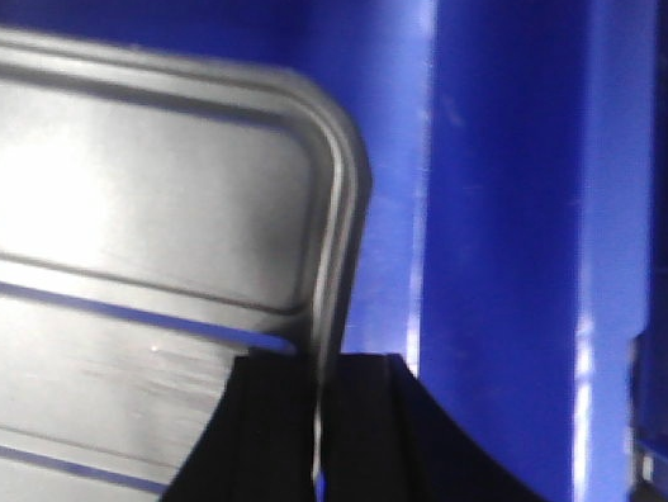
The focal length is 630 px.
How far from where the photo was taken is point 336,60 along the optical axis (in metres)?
0.315

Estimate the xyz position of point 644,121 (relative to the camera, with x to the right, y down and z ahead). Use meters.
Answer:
(0.108, -0.045, 0.222)

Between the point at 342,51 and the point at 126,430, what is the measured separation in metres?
0.228

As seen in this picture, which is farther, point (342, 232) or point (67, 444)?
point (67, 444)

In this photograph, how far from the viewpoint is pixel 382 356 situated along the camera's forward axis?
0.111m

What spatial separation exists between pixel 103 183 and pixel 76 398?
0.049 meters

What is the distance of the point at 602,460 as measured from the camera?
0.209 m

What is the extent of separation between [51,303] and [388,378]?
0.073m

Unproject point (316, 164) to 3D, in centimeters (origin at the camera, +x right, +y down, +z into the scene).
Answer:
(-0.3, -1.5, 11.0)

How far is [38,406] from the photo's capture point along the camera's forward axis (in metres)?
0.137

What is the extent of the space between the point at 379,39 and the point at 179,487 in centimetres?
25.3

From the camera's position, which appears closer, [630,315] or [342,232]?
[342,232]

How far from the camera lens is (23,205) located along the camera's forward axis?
12.5cm

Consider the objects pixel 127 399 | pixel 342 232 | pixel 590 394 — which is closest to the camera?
pixel 342 232

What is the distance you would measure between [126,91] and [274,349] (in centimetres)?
5.4

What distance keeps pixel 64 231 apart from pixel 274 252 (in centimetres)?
4.5

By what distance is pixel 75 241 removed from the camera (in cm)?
12.5

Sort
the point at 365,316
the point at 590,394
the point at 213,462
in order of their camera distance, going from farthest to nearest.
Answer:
the point at 365,316, the point at 590,394, the point at 213,462

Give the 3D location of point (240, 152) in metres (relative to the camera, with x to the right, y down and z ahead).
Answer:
(-0.017, -0.018, 0.112)

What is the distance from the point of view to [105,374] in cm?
13.2

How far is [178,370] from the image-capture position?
12.8cm

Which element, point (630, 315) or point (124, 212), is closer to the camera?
point (124, 212)

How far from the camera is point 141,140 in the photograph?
0.380ft
